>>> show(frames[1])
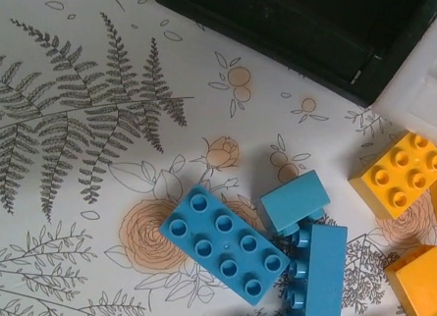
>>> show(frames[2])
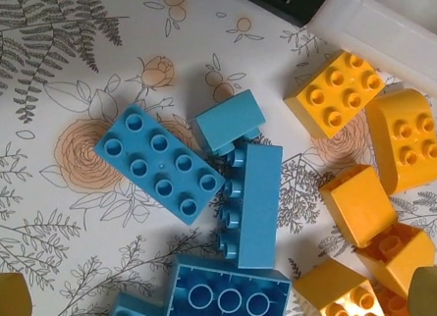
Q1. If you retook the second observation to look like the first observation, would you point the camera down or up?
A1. up

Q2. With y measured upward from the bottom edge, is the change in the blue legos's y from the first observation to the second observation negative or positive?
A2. positive

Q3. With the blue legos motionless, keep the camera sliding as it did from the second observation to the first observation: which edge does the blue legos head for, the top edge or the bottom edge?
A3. the bottom edge

